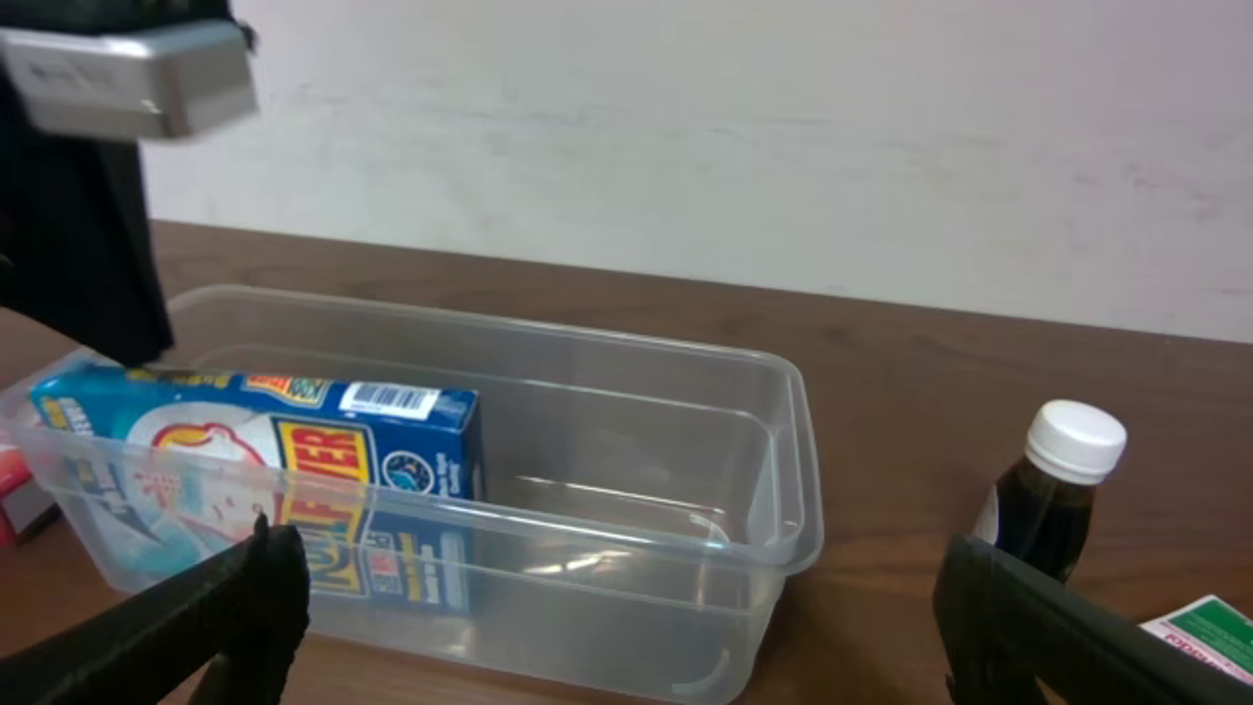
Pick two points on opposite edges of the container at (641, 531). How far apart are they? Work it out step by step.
True span ≈ 15.3 cm
Edges: (462, 661), (510, 320)
Span in pixels = √((510 − 462)² + (661 − 320)²) = 344 px
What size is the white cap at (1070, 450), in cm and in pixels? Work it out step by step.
True span ≈ 3.1 cm
Edges: (1057, 478), (1092, 408)
Span in pixels = √((1092 − 1057)² + (478 − 408)²) = 78 px
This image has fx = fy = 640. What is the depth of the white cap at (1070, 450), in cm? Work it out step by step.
Depth = focal length × true span / span in pixels = 640 × 3.1 / 78 = 25.4 cm
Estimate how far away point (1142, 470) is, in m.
0.396
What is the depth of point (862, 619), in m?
0.291
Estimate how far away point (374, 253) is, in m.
0.637
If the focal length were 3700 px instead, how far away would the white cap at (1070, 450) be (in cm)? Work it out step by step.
Depth = focal length × true span / span in pixels = 3700 × 3.1 / 78 = 147.1 cm
